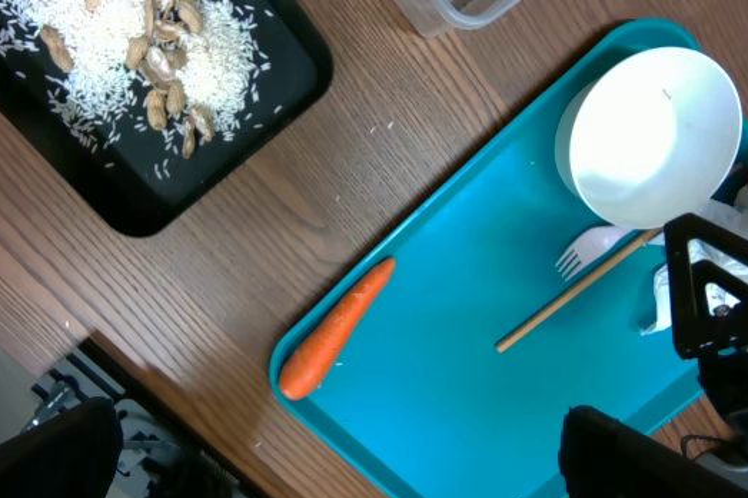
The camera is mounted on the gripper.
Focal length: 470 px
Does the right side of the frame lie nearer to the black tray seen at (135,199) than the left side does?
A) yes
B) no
B

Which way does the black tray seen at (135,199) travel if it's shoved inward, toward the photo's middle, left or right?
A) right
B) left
A

